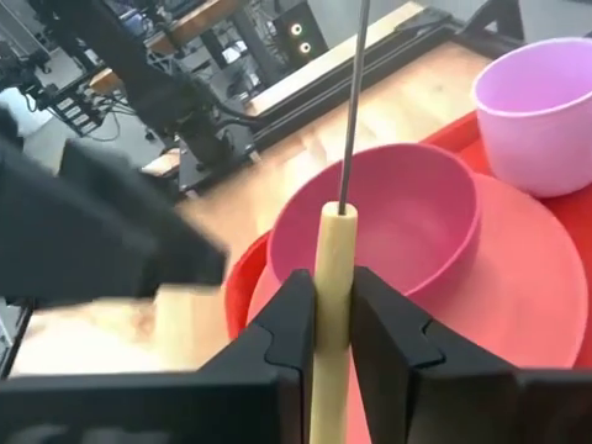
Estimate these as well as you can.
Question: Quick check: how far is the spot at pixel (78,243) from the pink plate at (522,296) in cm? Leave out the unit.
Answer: 26

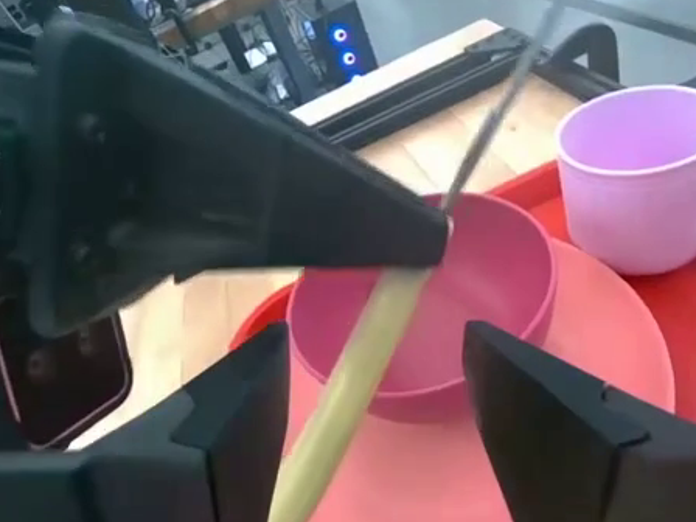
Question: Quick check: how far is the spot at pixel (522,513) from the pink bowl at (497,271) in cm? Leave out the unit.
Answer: 23

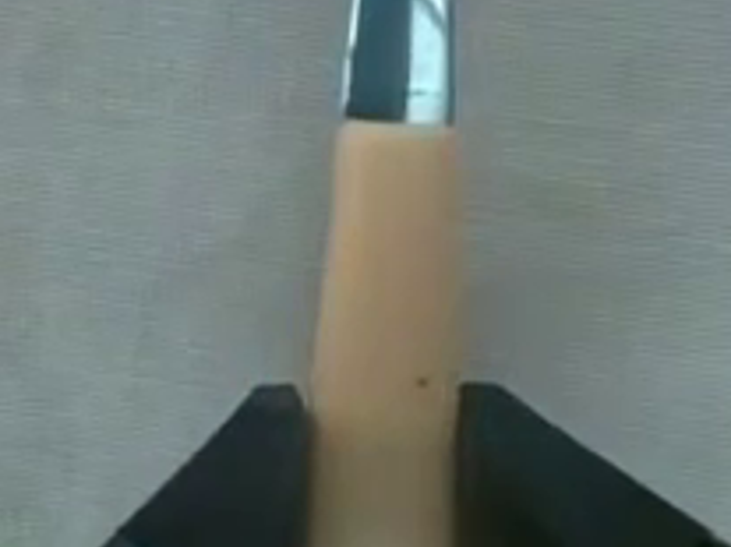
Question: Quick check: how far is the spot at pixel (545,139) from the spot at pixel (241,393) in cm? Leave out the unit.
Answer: 4

